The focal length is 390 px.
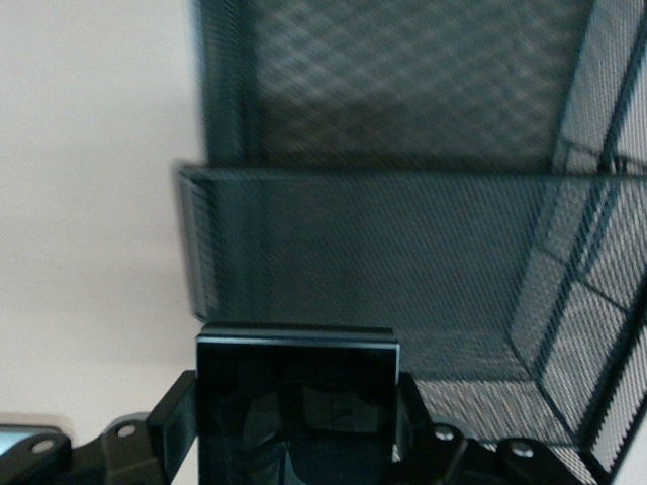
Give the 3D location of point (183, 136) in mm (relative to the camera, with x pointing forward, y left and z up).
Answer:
(309, 113, 85)

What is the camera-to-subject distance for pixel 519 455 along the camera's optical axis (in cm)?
9.9

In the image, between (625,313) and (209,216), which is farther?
(625,313)

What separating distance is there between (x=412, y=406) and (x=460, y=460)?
0.027 m

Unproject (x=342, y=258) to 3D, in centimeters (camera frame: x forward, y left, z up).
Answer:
(34.9, -1.4, -1.2)

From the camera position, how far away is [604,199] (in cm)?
25.4

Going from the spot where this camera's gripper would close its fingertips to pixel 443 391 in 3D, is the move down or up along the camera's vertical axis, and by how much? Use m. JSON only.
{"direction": "down", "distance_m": 0.061}

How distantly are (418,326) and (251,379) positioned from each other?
266 mm

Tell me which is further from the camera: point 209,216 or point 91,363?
point 91,363

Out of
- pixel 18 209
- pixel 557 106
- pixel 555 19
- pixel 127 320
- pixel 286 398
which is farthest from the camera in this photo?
pixel 127 320

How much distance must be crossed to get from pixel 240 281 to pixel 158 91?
0.168m

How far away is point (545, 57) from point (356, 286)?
235mm

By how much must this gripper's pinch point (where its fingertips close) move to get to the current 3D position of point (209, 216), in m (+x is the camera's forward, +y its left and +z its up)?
(0.024, 0.045, 0.073)

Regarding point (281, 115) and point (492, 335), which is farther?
point (492, 335)

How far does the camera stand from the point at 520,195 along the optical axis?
32.8 cm

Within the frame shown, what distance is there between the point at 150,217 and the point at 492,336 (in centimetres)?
33.9

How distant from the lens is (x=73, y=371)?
15.66 inches

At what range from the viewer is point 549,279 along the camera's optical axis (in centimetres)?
31.6

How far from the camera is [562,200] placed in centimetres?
30.9

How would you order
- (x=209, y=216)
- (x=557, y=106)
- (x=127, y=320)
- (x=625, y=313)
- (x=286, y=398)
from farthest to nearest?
(x=127, y=320)
(x=557, y=106)
(x=625, y=313)
(x=209, y=216)
(x=286, y=398)

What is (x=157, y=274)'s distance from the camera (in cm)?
35.5

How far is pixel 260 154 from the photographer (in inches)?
12.31

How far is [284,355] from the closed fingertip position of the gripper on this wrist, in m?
0.031

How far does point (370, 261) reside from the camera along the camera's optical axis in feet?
1.152

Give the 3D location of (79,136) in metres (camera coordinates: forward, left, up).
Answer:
(0.307, 0.195, 0.085)

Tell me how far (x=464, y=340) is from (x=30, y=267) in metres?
0.412

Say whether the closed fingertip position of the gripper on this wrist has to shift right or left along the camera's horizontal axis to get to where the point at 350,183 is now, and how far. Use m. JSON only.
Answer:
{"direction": "right", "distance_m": 0.031}
